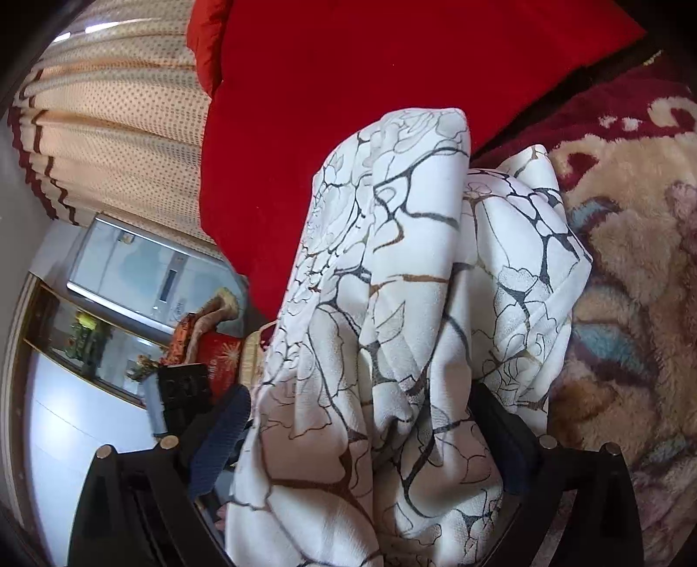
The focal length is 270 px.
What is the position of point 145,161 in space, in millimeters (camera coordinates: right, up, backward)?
(-894, 624, -755)

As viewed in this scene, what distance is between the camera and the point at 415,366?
8.2cm

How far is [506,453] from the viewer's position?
6.8 centimetres

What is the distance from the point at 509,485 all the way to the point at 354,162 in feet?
0.583

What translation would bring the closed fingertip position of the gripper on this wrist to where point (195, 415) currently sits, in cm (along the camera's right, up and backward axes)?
(-15.5, -7.0, -8.3)

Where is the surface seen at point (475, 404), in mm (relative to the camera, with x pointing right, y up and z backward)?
(48, -38, -91)

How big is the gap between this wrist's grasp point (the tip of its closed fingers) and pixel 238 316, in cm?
111.9

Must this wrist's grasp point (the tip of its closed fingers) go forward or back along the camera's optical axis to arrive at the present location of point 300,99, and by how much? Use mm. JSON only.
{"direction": "forward", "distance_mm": 179}

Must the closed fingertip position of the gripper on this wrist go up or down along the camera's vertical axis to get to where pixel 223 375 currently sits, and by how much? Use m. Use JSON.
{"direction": "down", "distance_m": 0.240}

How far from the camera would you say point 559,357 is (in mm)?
87

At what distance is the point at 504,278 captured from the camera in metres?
0.088

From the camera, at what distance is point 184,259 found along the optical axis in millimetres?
1256

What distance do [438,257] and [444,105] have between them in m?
0.236

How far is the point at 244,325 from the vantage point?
44.93 inches

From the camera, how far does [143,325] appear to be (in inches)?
44.37

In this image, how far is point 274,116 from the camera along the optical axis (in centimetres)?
36.1

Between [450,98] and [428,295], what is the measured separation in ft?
0.807

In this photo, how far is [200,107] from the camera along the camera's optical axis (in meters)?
0.587

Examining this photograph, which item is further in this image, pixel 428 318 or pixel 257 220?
pixel 257 220

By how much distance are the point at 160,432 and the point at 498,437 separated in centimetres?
24.0

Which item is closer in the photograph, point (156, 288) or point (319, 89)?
point (319, 89)

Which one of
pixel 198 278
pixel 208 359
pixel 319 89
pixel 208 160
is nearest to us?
pixel 319 89

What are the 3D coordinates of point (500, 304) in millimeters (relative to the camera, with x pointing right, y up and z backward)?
(55, 1, -90)

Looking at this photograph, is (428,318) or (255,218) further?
(255,218)

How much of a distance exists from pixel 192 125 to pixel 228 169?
0.390 m

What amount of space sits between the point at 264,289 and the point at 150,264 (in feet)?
2.997

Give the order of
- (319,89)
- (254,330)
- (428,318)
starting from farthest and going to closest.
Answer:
(254,330) > (319,89) > (428,318)
